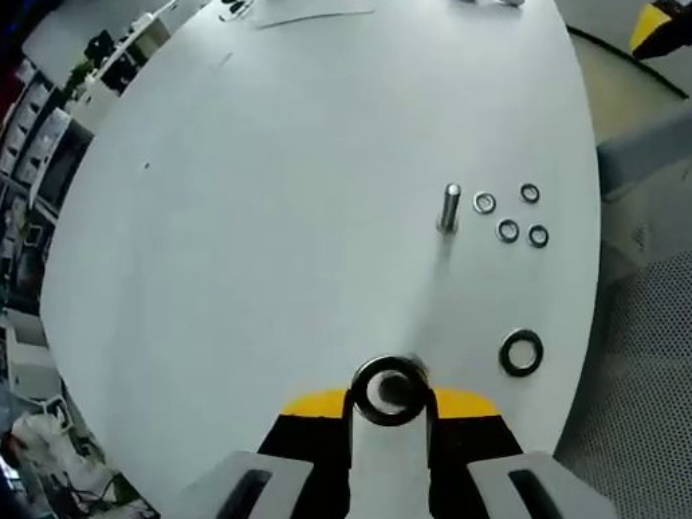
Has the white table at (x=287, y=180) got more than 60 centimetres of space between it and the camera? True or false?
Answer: false
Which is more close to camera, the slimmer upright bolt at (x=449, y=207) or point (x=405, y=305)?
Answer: It looks like the slimmer upright bolt at (x=449, y=207) is nearer.
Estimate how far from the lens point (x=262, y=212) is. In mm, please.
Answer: 261 millimetres, roughly.
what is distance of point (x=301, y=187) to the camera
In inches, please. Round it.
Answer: Maybe 10 inches.
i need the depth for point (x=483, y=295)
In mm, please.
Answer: Close to 189 millimetres.
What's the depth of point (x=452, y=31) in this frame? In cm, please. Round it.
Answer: It's about 28 centimetres away.
